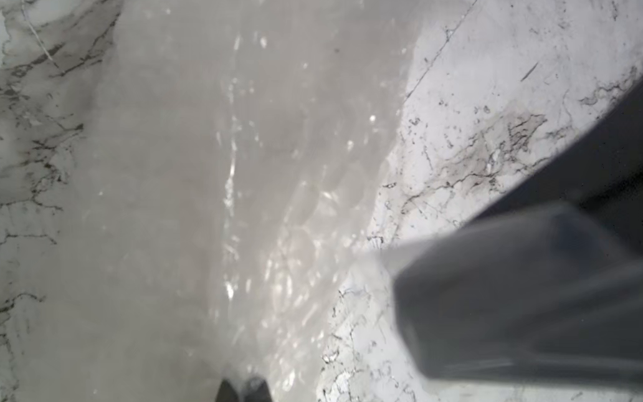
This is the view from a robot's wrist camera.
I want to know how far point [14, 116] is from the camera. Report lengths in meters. Point [14, 116] sits about 0.122 meters away.
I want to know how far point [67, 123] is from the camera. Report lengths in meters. Point [67, 123] sits about 0.132 meters away.
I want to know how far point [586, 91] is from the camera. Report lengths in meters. Point [586, 91] sits about 0.321 meters away.
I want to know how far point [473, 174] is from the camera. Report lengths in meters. Point [473, 174] sits about 0.255 meters away.
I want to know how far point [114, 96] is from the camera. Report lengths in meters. Point [114, 96] sits about 0.140 meters away.
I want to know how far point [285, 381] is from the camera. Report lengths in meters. Point [285, 381] sits about 0.183 meters away.
